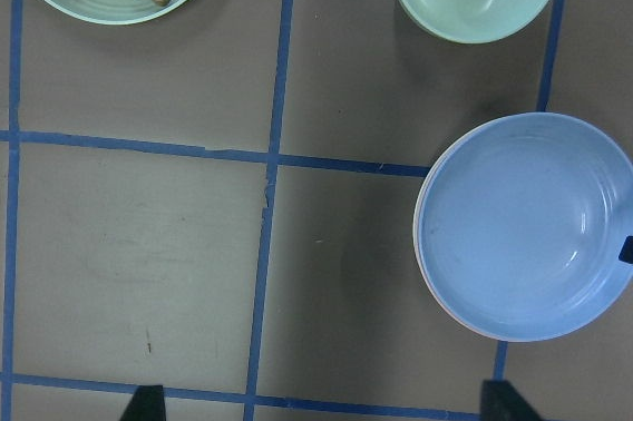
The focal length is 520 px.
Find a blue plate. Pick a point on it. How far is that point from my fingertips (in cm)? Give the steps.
Where the fingertips would meet: pixel (319, 394), depth ≈ 16.0 cm
Blue plate: pixel (523, 224), depth ≈ 48.7 cm
Forward = object depth − fingertip depth = 48.7 − 16.0 = 32.7 cm
Right of the fingertips ≈ 21.7 cm
Down from the fingertips ≈ -4.3 cm
Total distance = √(forward² + right² + down²) = √(32.7² + 21.7² + (-4.3)²) = 39.5 cm
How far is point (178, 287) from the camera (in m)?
0.502
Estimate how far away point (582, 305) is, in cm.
47.5
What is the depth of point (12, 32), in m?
0.473
